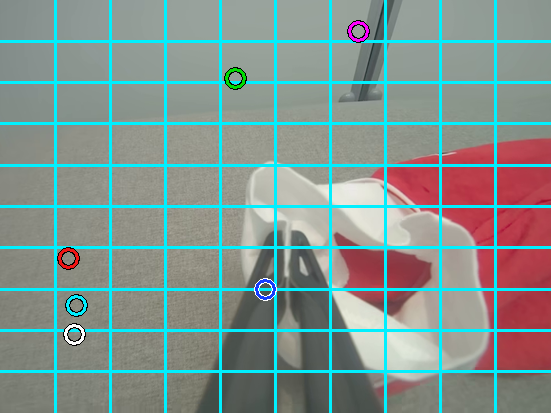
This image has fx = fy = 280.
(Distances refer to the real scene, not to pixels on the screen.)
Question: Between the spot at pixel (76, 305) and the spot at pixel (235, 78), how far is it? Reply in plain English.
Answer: The distance separating the spot at pixel (235, 78) and the spot at pixel (76, 305) is roughly 530 mm.

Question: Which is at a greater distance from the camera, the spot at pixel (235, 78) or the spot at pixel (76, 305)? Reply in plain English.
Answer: When the spot at pixel (235, 78) and the spot at pixel (76, 305) are compared by camera distance, the farther is the spot at pixel (235, 78).

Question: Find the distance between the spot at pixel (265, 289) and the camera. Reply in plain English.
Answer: From where the picture was taken, the spot at pixel (265, 289) is about 76 mm away.

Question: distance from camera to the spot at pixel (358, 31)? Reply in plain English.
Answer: The spot at pixel (358, 31) is at a depth of 576 mm.

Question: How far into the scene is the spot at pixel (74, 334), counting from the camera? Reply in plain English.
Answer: The image puts the spot at pixel (74, 334) at a depth of 165 mm.

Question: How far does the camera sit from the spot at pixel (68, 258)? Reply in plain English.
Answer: From where the picture was taken, the spot at pixel (68, 258) is about 201 mm away.

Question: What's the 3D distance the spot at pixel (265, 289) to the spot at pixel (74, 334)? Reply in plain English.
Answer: The straight-line distance between the spot at pixel (265, 289) and the spot at pixel (74, 334) is 155 mm.

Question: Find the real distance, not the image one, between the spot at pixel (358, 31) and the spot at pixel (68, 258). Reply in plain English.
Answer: Measured point to point, the spot at pixel (358, 31) and the spot at pixel (68, 258) are 631 mm apart.

